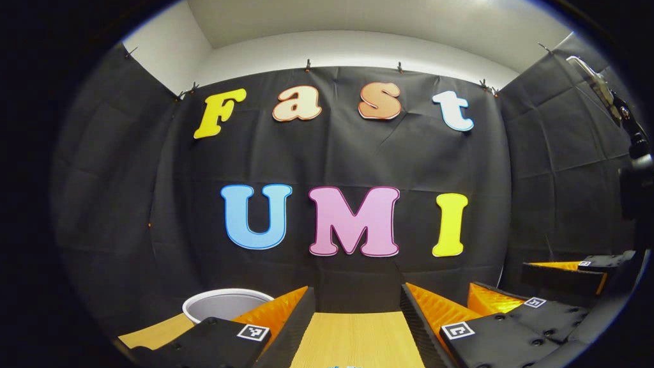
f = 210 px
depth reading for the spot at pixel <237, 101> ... 0.895 m
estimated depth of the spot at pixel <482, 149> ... 0.719 m
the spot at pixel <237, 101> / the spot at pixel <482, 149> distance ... 1.226 m
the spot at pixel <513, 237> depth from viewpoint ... 0.589 m
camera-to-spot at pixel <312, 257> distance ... 0.710 m
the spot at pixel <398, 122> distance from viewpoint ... 0.783 m
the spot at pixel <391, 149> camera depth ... 0.760 m
